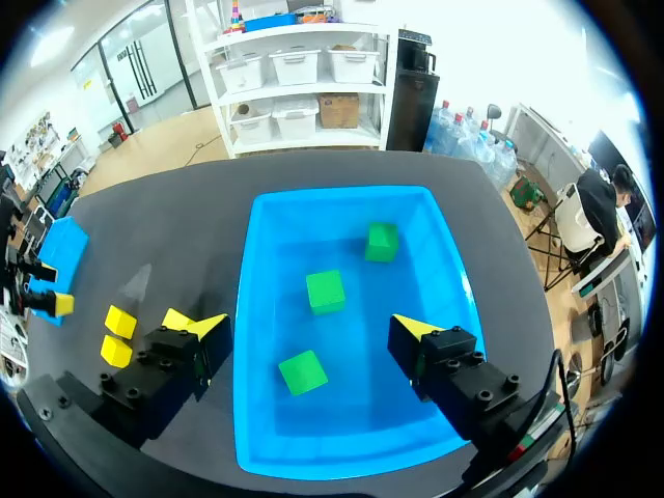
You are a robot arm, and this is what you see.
I want to know how far the spot at (324,94) is from the camera. Answer in cm. Reply in plain English.

The spot at (324,94) sits about 122.4cm away.

dist the spot at (327,267) to the spot at (328,398) in cm? Reply in plain English.

Roughly 13.2cm in a straight line.

Tell me the distance from the viewpoint to the spot at (275,212). Answer in cm. Reply in plain English.

Looks like 20.3cm.

What distance separates the spot at (453,344) from the camera in cm? Reply in plain English.

The depth is 6.3cm.

farther from camera: the spot at (148,211) than the spot at (328,398)? (yes/no)

Yes

Where along the depth axis is the spot at (170,402), counting from the camera in cm? Reply in plain English.

Around 4.3cm.

The spot at (327,267): less than 10cm from camera? (yes/no)

No

